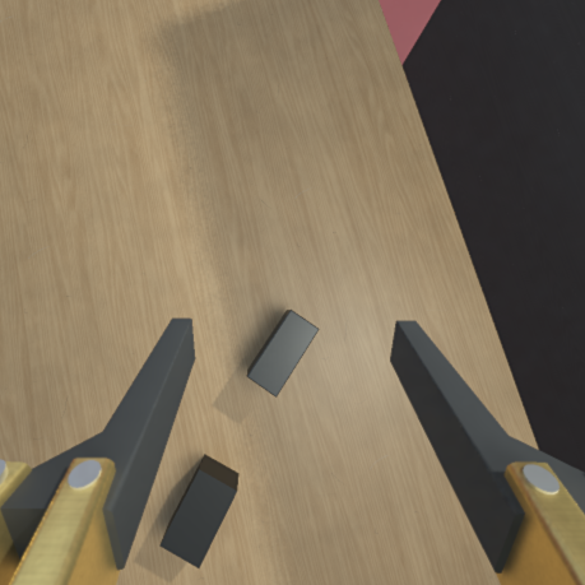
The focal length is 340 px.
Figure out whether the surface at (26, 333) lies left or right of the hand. Left
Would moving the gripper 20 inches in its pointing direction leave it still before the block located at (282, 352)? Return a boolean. False
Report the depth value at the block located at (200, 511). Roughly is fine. 13 inches
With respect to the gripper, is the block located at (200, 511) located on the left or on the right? Left
